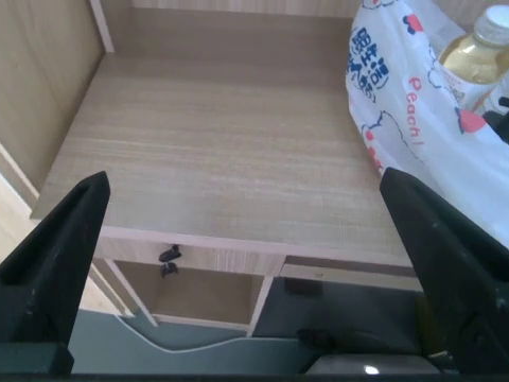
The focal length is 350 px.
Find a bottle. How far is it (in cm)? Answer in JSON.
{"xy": [478, 56], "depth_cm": 34.5}
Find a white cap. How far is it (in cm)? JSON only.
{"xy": [502, 22], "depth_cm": 32.5}
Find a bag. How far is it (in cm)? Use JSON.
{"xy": [431, 139], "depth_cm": 33.2}
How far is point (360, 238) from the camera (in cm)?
37.3
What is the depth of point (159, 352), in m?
0.96
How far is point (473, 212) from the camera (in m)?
0.33
